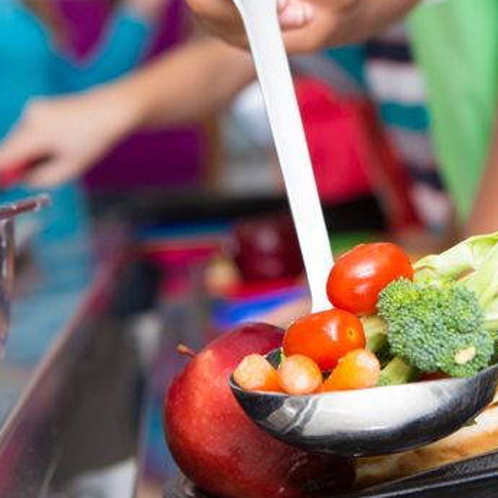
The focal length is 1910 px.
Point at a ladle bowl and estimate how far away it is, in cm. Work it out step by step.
Pixel: (374, 412)
Opposite edges: (256, 423), (492, 397)
Size in the image = √((492 − 256)² + (423 − 397)²) = 237 px
Physical size ≈ 9.0 cm
Depth = focal length × physical size ÷ size in the image = 1910 × 9.0 ÷ 237 = 72.5 cm
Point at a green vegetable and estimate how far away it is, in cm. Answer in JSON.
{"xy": [466, 293], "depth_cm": 76.5}
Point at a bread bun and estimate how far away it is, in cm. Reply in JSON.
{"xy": [475, 433], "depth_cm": 80.0}
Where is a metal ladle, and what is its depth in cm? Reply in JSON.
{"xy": [263, 32], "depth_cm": 93.9}
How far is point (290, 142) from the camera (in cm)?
89.5
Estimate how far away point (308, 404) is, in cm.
71.9
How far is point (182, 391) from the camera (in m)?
0.81
